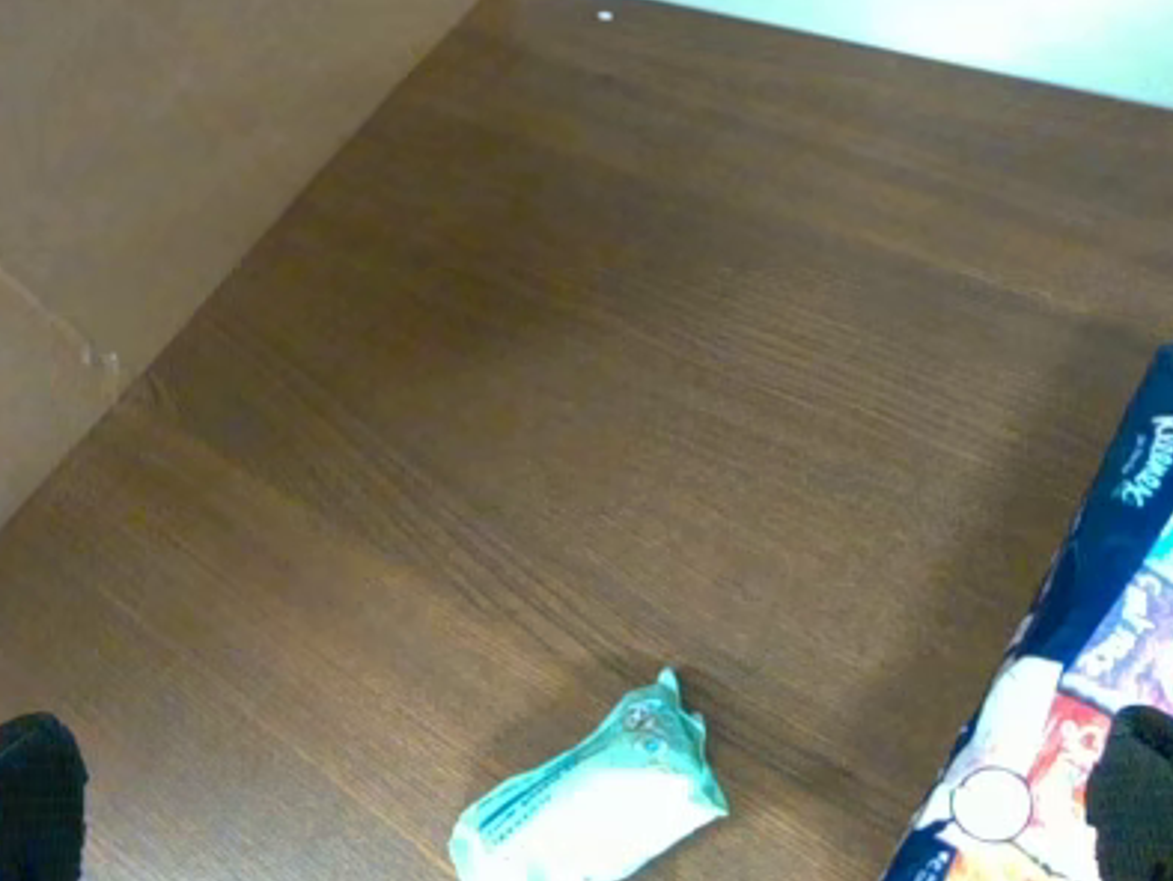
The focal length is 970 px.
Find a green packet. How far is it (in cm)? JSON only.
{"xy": [579, 819], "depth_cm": 37.2}
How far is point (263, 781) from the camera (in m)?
0.456
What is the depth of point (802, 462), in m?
0.473
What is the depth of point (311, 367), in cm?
58.2
